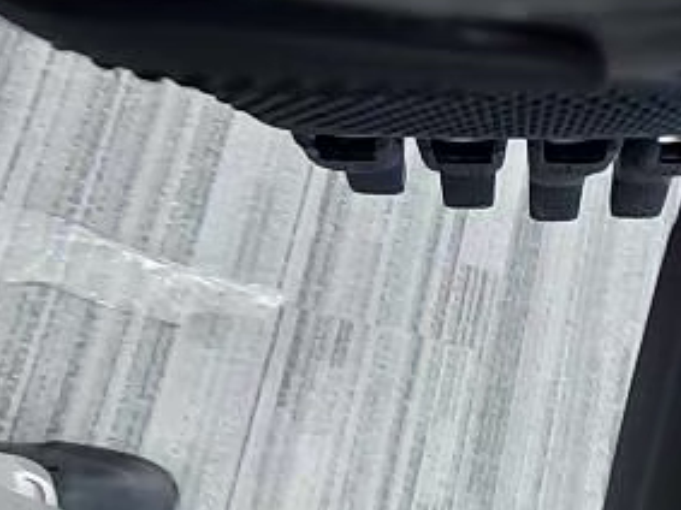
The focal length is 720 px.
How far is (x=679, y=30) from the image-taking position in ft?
0.17

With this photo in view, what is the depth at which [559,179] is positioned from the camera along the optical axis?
142 mm

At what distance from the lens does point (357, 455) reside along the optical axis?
2.110ft

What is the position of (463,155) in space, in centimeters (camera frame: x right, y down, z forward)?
(2.5, -2.1, 14.5)

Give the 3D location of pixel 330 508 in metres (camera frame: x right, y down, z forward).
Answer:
(-0.006, 0.215, 0.636)

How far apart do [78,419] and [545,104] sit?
59.3 centimetres

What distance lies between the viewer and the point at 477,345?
0.67 meters

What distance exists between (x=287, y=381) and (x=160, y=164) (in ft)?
0.67

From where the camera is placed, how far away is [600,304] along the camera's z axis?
69.7cm

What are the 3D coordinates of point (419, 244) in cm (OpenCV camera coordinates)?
(7.3, -1.1, 66.8)

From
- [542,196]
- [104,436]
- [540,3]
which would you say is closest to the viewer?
[540,3]

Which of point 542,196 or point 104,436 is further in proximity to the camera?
point 104,436

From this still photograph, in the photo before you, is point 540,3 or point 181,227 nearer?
point 540,3

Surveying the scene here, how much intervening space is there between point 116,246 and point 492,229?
319 mm

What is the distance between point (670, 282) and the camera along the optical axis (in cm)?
6.0

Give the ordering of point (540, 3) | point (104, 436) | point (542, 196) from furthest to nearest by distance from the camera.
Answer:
point (104, 436)
point (542, 196)
point (540, 3)

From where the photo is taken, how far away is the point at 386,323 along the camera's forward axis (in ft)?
2.15

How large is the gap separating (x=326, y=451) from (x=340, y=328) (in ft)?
0.34

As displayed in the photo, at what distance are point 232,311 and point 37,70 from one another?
0.24 m

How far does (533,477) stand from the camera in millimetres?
669

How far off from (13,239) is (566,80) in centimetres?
61.1

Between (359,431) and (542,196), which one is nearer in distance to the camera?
(542,196)

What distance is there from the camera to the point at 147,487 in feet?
1.95
